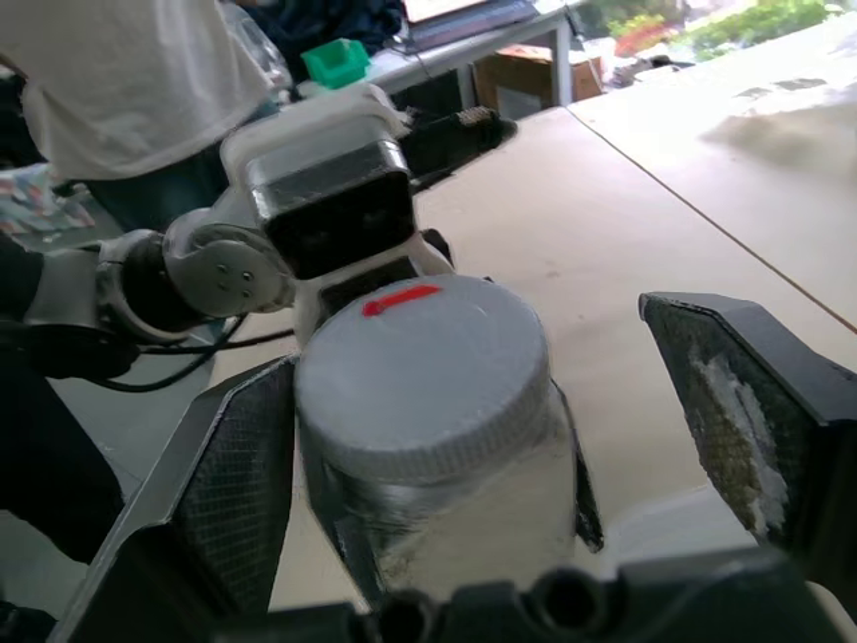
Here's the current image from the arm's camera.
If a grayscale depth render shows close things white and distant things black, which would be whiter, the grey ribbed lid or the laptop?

The grey ribbed lid

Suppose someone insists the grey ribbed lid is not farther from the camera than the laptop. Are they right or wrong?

Right

